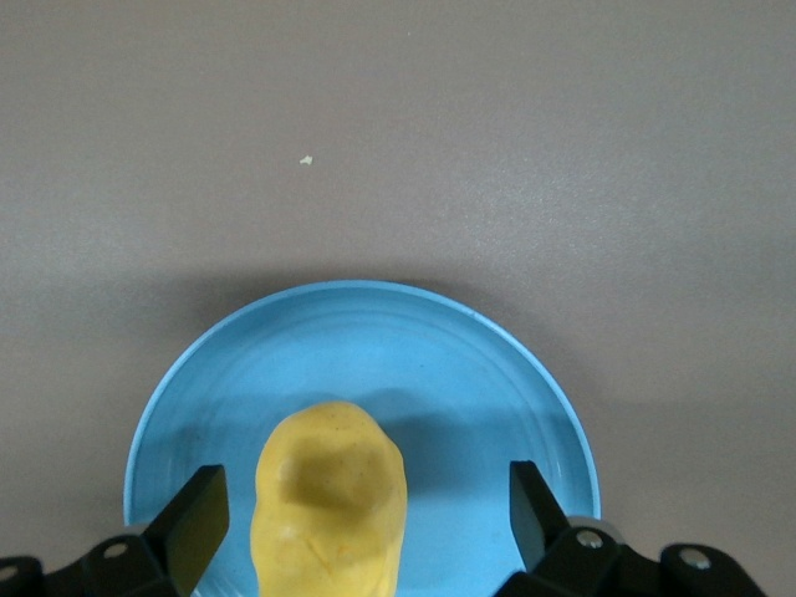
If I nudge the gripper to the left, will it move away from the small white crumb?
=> no
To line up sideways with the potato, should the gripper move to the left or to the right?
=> left
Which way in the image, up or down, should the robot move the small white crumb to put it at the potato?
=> down
